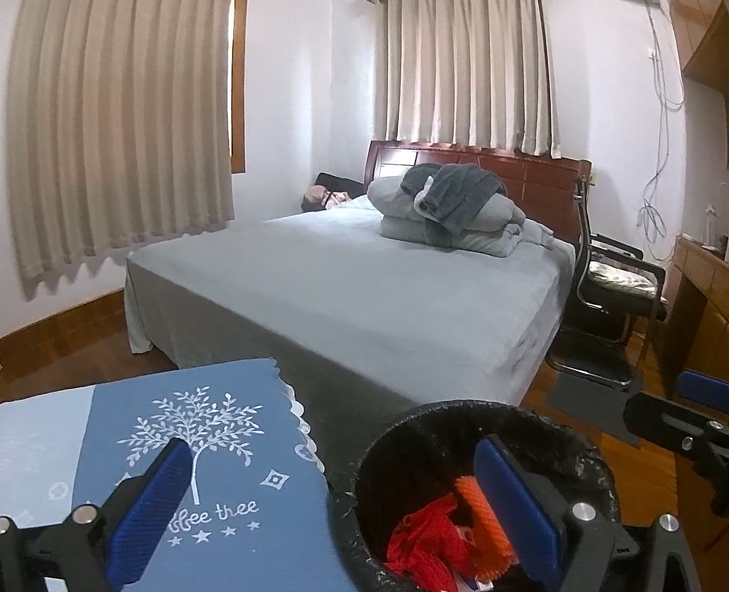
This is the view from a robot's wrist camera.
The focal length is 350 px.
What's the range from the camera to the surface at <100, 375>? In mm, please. I'd estimate 1292 millimeters.
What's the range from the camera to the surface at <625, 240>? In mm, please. I'd estimate 1843 millimeters.
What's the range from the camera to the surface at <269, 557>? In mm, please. I'd estimate 254 millimeters.
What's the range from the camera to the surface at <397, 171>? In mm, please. I'd estimate 2720 millimeters.
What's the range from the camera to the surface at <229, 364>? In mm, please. I'd estimate 558 millimeters.
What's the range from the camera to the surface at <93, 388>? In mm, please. I'd estimate 448 millimeters.
